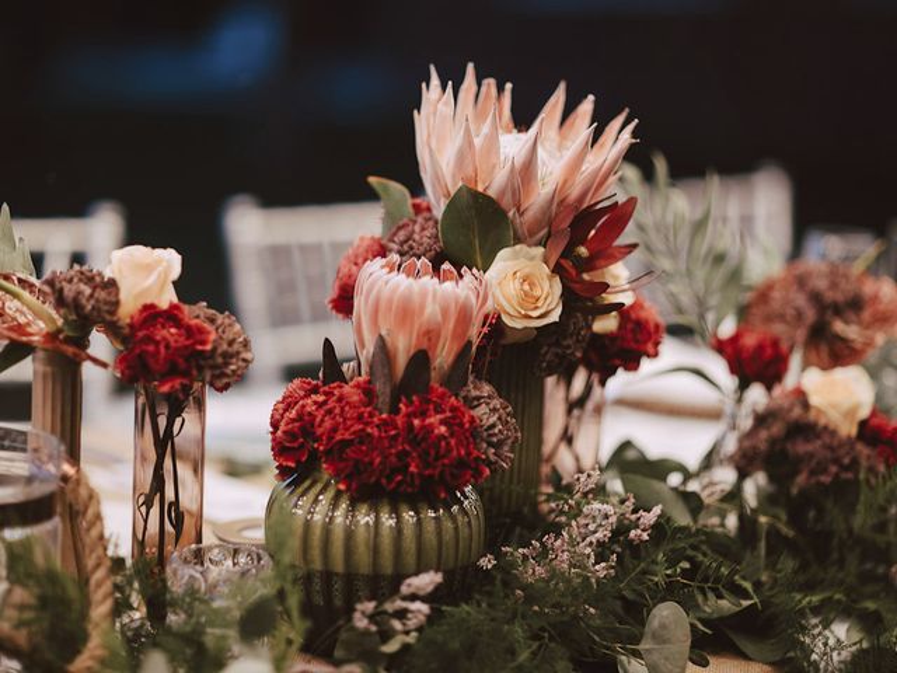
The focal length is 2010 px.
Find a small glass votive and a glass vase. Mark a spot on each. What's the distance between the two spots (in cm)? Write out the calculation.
Small glass votive: pixel (215, 567), depth ~ 130.3 cm
Glass vase: pixel (62, 425), depth ~ 136.9 cm
Gap in the image plane ~ 14.3 cm
Depth gap = 136.9 - 130.3 = 6.6 cm
Distance = sqrt(gap in the image plane**2 + depth gap**2) = sqrt(14.3**2 + 6.6**2) = 15.7 cm
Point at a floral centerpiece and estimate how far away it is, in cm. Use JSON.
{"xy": [515, 237], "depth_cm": 151.5}
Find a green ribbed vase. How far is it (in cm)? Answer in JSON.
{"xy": [374, 543], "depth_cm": 135.1}
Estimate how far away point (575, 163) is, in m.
1.492
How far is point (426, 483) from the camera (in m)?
1.365
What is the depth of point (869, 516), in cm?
164.7
